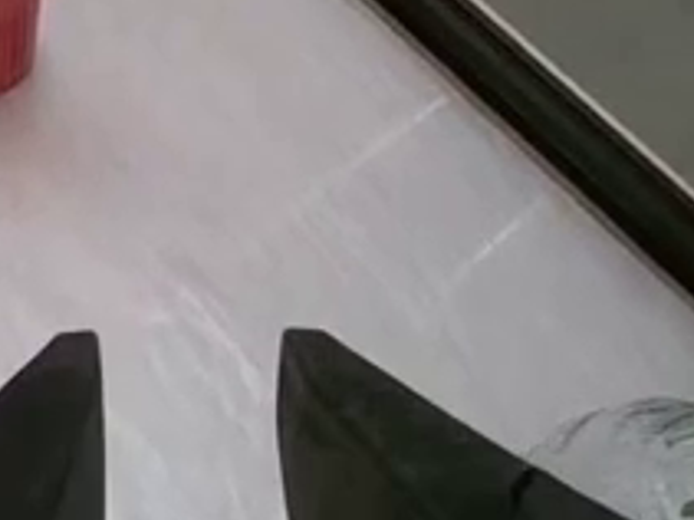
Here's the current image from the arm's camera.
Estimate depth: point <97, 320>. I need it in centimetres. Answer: 38 centimetres.
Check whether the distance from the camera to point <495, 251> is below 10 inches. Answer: No.
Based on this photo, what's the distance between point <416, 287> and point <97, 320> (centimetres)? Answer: 12 centimetres.
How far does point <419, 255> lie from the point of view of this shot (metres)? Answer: 0.44 metres.
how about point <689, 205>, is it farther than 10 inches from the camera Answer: Yes.
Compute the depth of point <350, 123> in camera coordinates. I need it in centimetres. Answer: 46 centimetres.
